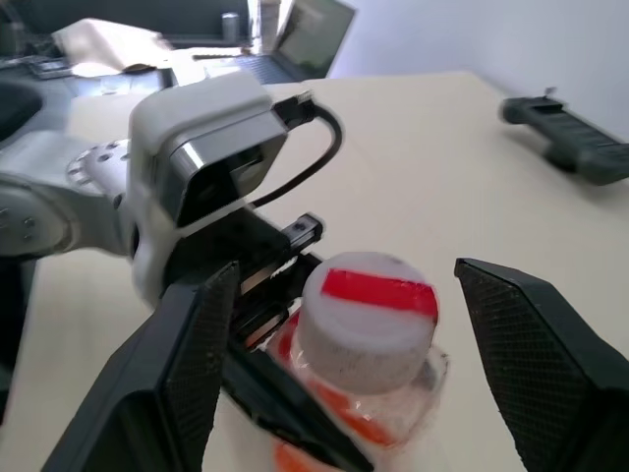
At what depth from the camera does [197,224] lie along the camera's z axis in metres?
0.155

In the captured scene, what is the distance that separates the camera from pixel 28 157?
0.691 feet

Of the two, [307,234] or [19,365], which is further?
[19,365]

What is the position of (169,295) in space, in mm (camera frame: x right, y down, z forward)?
(-29, 12, 79)

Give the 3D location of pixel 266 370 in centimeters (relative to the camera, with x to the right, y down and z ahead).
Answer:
(-1.4, 4.3, 12.6)

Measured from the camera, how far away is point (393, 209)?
17.58 inches

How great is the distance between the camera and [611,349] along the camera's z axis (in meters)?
0.062

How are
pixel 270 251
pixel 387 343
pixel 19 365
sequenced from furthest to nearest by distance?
1. pixel 19 365
2. pixel 270 251
3. pixel 387 343

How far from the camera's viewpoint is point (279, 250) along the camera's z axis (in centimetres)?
16.5

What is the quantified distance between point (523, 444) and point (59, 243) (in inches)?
9.36

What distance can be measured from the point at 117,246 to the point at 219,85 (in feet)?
0.447

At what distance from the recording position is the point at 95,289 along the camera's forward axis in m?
0.333

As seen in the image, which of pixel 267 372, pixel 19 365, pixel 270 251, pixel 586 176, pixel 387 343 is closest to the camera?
pixel 387 343

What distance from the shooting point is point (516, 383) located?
0.075 meters

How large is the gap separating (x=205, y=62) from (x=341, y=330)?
1234 mm

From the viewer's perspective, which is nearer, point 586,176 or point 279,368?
point 279,368

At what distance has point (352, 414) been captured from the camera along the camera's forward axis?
0.113 metres

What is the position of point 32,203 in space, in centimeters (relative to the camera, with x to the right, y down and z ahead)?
(-14.7, -1.8, 20.3)

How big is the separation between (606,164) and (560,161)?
8.2 centimetres

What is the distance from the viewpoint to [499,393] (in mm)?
82

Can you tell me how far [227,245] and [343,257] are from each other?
58 mm

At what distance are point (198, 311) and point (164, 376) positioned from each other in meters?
0.015

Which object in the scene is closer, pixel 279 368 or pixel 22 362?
pixel 279 368
